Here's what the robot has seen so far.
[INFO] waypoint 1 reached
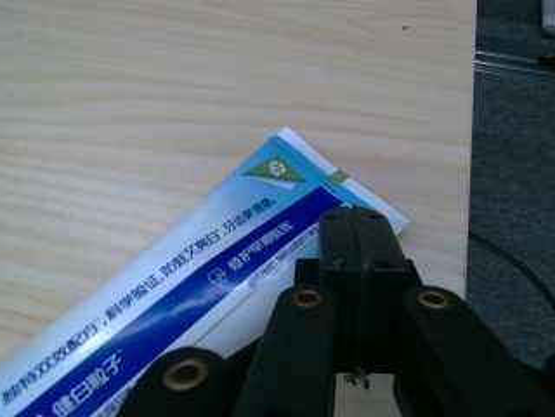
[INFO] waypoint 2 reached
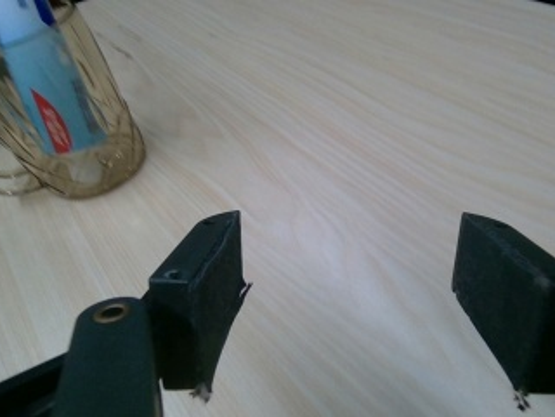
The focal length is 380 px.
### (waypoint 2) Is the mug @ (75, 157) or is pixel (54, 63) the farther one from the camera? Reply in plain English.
The mug @ (75, 157) is the more distant one.

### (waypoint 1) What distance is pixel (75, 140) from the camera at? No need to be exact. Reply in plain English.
16 centimeters from the camera.

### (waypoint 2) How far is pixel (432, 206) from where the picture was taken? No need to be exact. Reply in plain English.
Somewhere near 21 centimeters.

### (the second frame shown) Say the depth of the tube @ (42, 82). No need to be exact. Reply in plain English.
Approximately 20 centimeters.

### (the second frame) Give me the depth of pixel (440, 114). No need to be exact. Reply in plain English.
About 26 centimeters from the camera.

